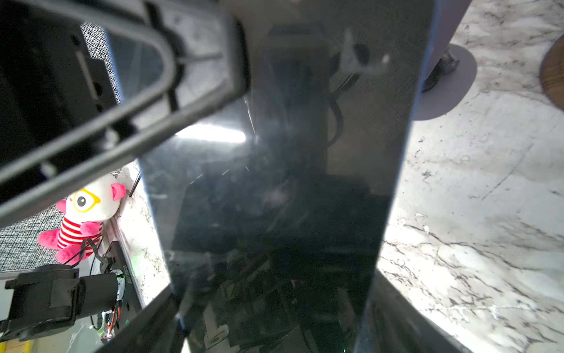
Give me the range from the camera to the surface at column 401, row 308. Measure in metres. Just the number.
0.068

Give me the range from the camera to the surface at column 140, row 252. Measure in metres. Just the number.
0.393

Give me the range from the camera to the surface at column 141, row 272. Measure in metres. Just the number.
0.375

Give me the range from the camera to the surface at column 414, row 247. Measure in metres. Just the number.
0.177

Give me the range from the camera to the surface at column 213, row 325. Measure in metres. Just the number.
0.078

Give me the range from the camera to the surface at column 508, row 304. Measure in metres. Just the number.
0.143

